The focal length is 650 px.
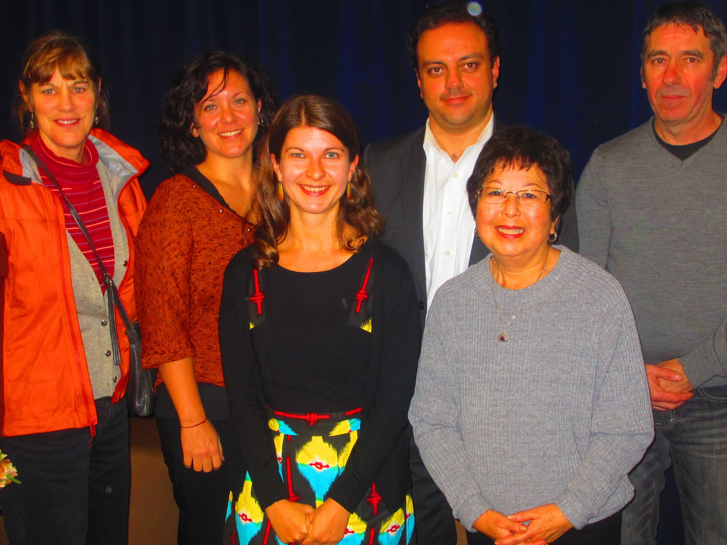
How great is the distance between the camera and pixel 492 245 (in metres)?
1.37

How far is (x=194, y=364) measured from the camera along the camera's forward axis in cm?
164

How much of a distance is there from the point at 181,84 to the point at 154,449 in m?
1.40

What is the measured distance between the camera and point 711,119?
177cm

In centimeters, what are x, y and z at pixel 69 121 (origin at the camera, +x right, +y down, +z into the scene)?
(-75, -38, 165)

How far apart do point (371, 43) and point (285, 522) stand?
6.02 feet

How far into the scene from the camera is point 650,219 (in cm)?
176

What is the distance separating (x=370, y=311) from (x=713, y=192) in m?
0.99

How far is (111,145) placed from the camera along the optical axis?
1806mm

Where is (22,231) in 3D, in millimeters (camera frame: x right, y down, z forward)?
(-830, -100, 1568)

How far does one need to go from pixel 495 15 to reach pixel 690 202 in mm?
1015

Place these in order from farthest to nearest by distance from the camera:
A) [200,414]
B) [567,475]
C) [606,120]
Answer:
[606,120]
[200,414]
[567,475]

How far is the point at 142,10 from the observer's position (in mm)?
2864

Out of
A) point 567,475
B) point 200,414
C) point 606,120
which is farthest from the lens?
point 606,120

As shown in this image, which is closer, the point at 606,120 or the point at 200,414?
the point at 200,414

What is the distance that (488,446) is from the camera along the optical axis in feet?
4.54

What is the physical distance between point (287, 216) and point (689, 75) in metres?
1.09

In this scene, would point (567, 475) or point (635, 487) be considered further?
point (635, 487)

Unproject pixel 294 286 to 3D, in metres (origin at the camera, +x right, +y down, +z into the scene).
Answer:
(-0.15, 0.03, 1.44)

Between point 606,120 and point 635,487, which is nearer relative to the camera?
point 635,487

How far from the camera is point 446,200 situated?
182 centimetres

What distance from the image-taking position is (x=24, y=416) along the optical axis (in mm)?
1569

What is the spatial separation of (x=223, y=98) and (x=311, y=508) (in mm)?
1056
